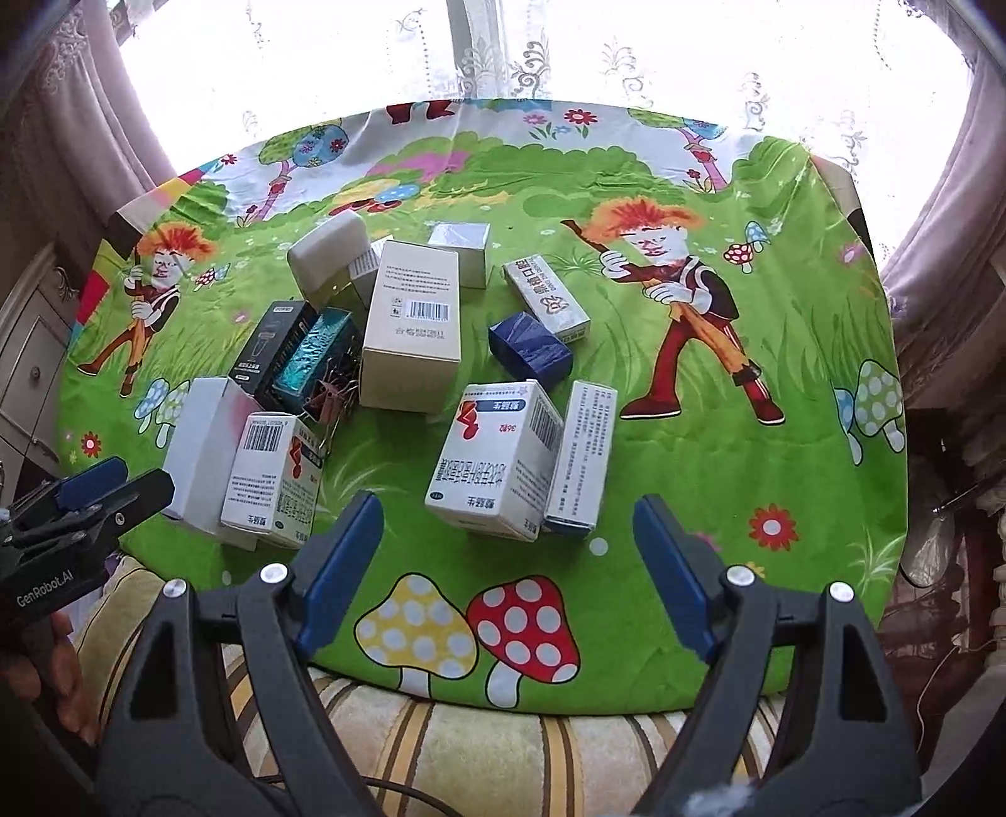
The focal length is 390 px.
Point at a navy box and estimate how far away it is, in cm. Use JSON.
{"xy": [532, 349], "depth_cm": 22.3}
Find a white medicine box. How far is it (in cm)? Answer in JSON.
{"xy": [497, 459], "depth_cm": 16.4}
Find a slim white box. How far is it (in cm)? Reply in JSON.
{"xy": [582, 459], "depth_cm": 17.4}
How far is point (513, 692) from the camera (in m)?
0.14
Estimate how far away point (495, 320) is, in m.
0.27
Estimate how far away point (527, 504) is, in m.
0.17
